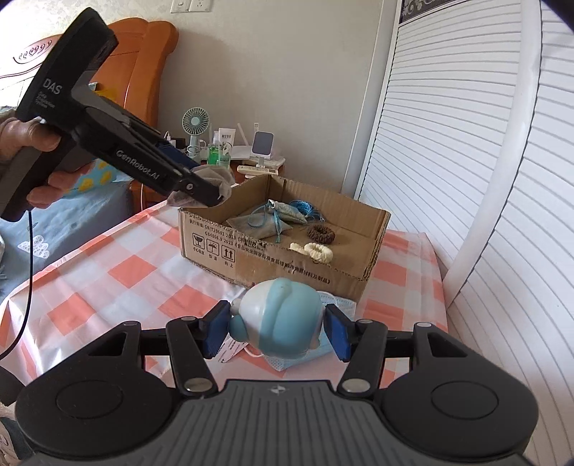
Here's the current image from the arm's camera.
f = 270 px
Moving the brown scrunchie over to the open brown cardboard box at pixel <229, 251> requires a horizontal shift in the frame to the left.
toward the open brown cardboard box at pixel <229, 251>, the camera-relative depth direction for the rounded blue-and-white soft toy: farther
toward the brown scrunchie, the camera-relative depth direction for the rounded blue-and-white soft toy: farther
